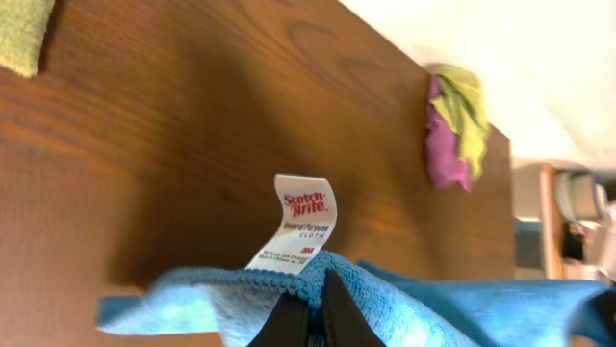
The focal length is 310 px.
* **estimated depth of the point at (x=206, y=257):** 32.1 cm
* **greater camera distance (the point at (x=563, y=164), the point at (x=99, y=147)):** the point at (x=563, y=164)
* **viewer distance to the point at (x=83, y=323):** 25.2 cm
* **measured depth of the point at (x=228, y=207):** 34.3 cm
